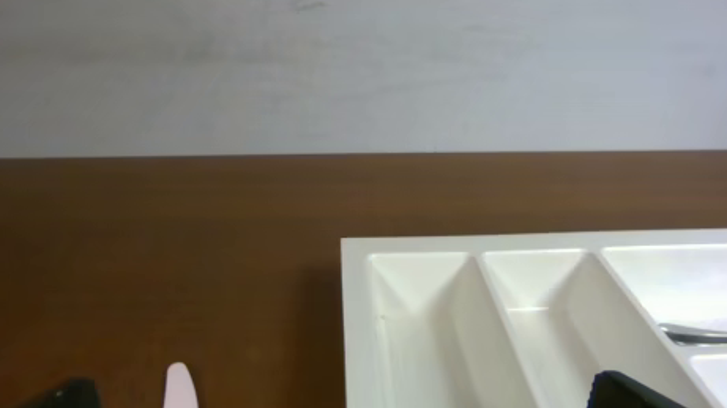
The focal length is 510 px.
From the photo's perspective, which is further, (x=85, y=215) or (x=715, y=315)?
(x=85, y=215)

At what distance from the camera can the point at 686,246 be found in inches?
14.41

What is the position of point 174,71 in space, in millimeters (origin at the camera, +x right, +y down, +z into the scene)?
(-212, -148, 569)

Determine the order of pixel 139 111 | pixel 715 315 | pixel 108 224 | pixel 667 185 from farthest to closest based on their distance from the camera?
pixel 139 111, pixel 667 185, pixel 108 224, pixel 715 315

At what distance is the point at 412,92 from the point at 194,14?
25.0 cm

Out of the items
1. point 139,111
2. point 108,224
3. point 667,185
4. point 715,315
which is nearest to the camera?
point 715,315

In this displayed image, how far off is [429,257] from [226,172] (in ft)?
1.015

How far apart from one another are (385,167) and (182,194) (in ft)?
0.737

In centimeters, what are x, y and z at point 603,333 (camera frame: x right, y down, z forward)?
(15.5, 8.4, 33.1)

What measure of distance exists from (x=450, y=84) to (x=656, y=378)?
1.280ft

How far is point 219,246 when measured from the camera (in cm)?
44.7

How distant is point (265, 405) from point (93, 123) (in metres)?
0.448

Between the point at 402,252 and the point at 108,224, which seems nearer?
the point at 402,252

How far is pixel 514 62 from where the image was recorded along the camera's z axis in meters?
0.578

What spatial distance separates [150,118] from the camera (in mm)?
593

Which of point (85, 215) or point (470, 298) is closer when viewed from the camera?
point (470, 298)

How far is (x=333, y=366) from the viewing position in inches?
12.87

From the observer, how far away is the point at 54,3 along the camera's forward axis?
0.534m

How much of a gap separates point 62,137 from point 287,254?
1.180ft

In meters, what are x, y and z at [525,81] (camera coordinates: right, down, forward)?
(0.183, -0.139, 0.588)

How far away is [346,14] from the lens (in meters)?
0.548

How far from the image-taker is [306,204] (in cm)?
51.3

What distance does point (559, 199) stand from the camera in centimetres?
52.4
